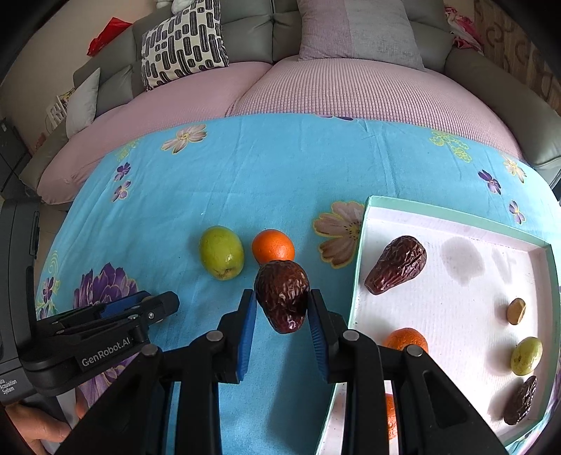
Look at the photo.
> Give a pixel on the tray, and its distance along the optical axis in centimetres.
<455, 218>, 15.4 cm
